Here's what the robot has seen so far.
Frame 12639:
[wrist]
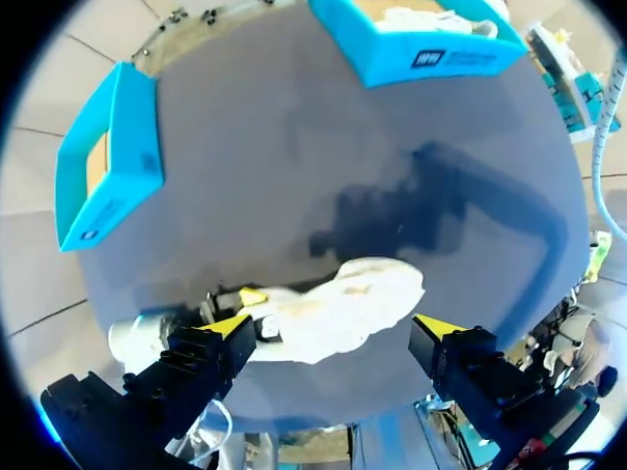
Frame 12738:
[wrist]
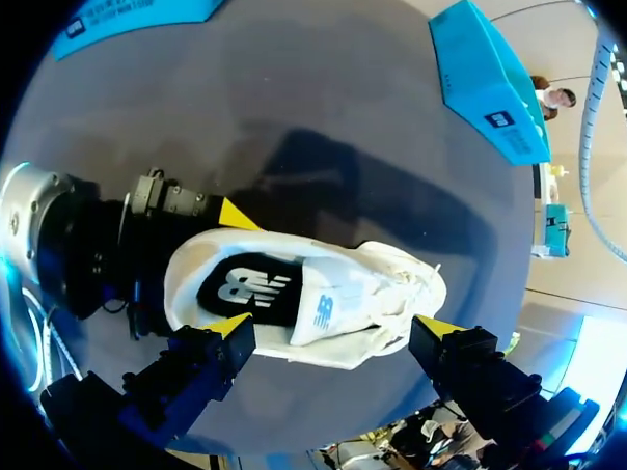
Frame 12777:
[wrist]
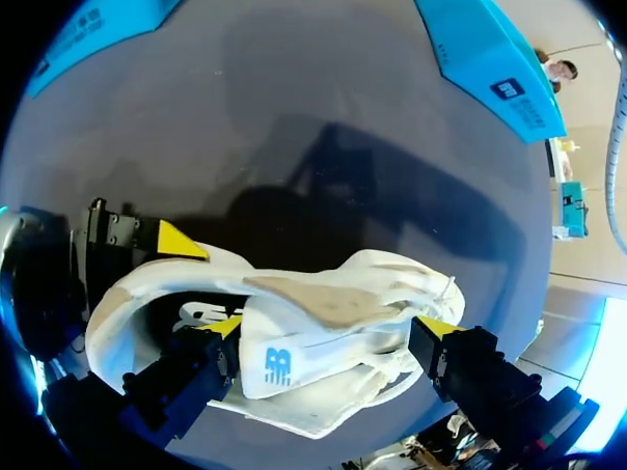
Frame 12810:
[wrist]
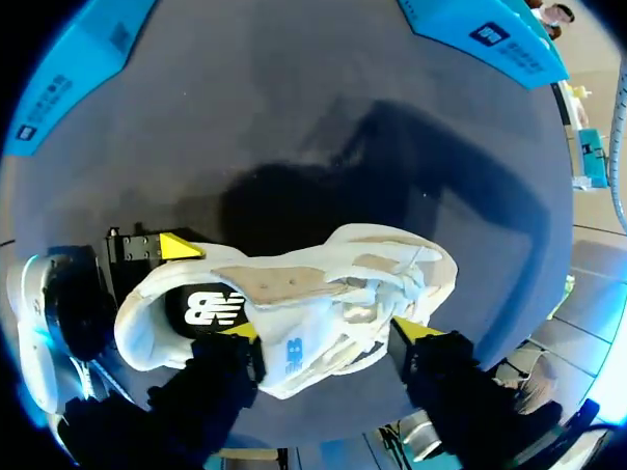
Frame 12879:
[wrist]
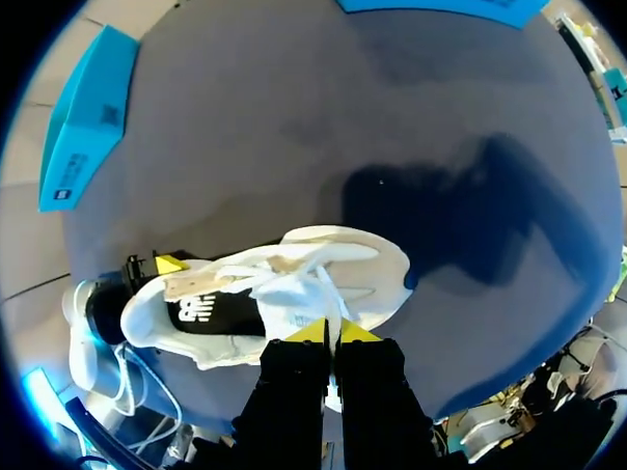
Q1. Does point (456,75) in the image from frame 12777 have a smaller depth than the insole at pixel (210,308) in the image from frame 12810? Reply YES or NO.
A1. NO

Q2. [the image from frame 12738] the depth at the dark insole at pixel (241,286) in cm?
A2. 17cm

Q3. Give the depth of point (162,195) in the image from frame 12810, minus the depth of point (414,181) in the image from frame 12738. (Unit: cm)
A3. -9cm

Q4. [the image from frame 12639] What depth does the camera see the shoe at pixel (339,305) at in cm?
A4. 25cm

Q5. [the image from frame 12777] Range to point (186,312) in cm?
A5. 12cm

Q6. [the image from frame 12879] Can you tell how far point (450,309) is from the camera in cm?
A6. 20cm

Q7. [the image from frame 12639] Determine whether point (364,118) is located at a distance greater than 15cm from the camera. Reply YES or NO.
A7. YES

